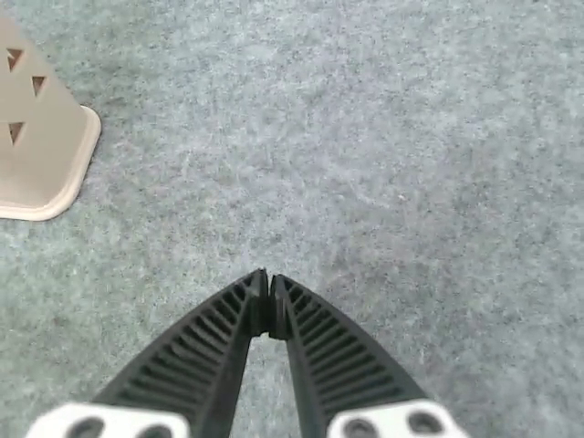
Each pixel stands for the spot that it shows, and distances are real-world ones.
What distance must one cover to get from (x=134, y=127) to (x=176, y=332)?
16.8 cm

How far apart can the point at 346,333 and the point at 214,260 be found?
0.109 metres

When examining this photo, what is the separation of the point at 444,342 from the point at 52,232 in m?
0.192

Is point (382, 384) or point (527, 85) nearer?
point (382, 384)

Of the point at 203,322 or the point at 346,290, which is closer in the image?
the point at 203,322

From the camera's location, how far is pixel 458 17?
24.5 centimetres

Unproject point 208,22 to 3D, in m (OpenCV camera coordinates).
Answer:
(-0.051, -0.123, 0.267)

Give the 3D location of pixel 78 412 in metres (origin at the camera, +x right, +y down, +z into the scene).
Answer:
(-0.037, 0.035, 0.073)

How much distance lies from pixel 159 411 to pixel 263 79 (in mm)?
199

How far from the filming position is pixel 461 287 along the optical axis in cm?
17.8

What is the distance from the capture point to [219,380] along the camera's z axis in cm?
8.8

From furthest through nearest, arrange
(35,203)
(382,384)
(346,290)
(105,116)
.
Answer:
1. (105,116)
2. (35,203)
3. (346,290)
4. (382,384)

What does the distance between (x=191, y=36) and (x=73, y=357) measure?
0.641 ft

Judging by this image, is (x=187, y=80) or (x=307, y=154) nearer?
(x=307, y=154)

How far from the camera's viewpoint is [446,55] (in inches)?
9.23

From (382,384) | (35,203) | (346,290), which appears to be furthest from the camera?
(35,203)

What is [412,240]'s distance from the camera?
0.189 m

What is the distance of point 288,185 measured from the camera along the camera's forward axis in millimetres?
208

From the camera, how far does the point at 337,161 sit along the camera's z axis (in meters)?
0.211

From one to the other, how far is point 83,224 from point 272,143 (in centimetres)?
10.5

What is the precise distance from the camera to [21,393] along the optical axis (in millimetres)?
178

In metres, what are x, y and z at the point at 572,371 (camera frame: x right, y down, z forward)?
(0.109, 0.061, 0.159)

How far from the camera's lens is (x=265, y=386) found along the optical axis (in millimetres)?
168
